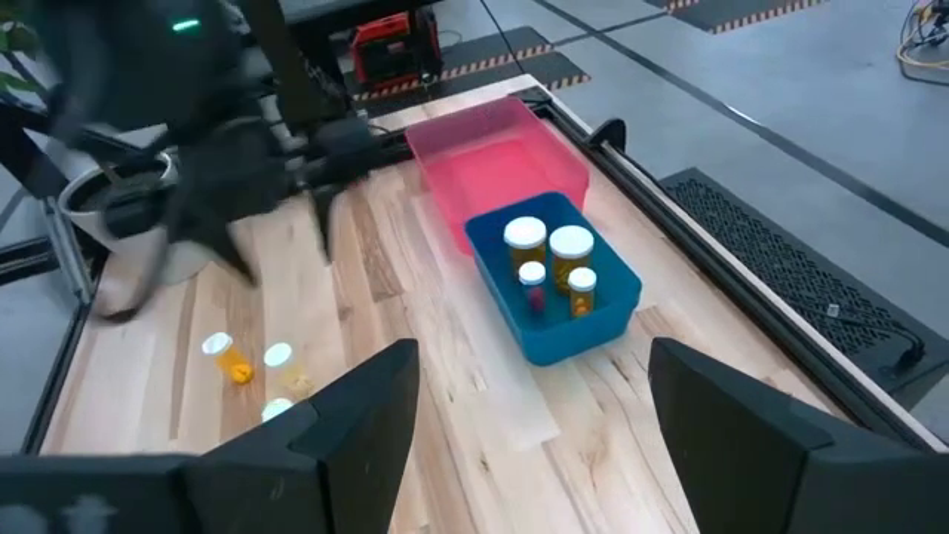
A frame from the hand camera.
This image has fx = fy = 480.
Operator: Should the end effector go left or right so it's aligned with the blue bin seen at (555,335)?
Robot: Right.
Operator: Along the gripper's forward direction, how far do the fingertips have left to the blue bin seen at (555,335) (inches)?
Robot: ~12.1 in.
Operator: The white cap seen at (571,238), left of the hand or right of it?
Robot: Right.
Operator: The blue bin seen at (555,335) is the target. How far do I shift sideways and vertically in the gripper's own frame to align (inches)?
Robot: 2.3 in right; 6.4 in down.
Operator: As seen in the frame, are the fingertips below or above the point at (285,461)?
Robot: Above.
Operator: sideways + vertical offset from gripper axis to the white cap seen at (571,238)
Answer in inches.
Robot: 3.4 in right; 3.7 in down.
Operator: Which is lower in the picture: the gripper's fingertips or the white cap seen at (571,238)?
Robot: The gripper's fingertips.
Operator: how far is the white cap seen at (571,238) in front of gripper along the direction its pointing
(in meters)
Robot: ~0.397 m.
